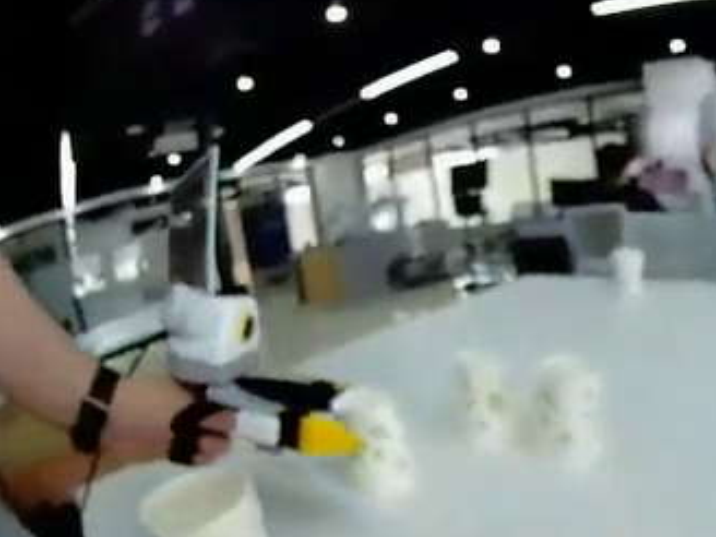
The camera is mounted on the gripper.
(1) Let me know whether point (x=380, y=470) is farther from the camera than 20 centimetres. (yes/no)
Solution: yes
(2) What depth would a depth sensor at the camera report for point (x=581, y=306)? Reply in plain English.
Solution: That's 83.2 centimetres.
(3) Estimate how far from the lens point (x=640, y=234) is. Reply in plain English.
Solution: The camera is 102.3 centimetres from point (x=640, y=234).
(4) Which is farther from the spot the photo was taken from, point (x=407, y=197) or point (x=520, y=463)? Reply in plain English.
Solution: My answer is point (x=407, y=197).
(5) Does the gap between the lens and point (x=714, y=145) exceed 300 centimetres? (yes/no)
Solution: no
